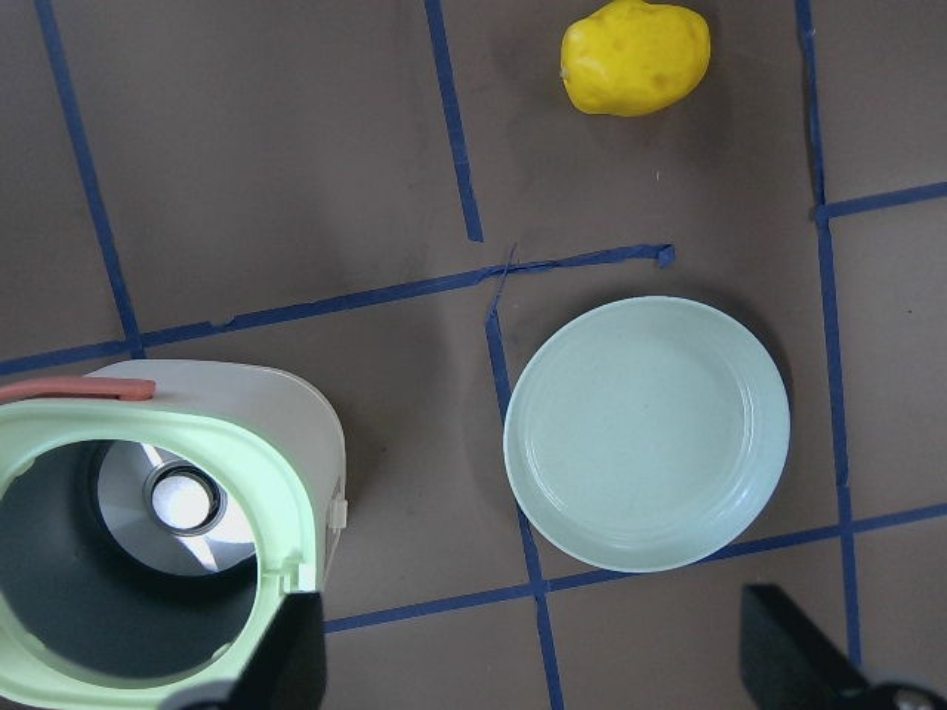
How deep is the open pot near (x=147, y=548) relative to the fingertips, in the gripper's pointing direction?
10.9 in
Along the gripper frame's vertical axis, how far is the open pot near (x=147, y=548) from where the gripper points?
3.7 in down
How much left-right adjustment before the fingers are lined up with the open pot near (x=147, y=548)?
8.9 in left
